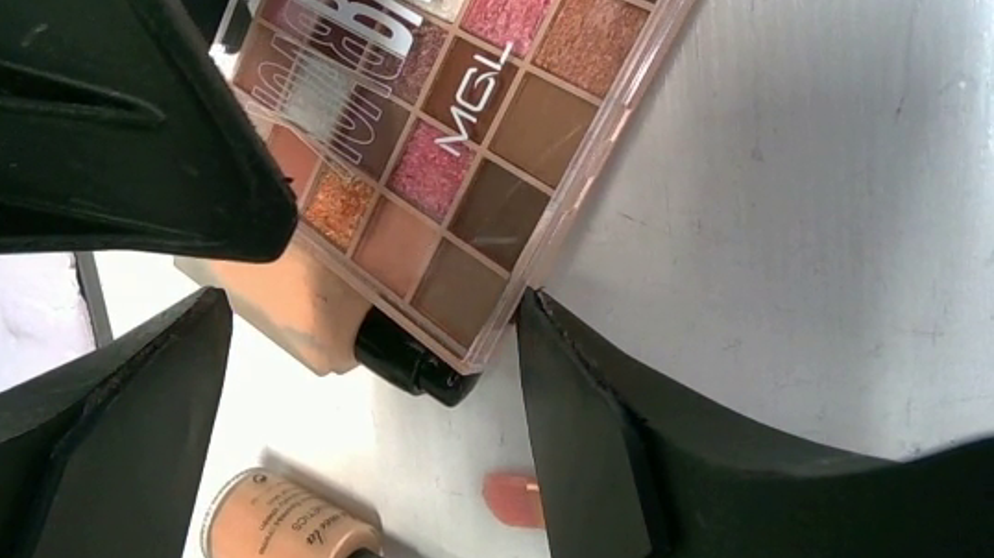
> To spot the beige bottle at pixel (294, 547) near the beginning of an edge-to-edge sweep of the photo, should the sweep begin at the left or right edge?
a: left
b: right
a
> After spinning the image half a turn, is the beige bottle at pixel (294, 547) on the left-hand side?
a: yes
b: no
b
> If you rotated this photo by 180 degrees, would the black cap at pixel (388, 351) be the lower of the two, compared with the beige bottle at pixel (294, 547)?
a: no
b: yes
b
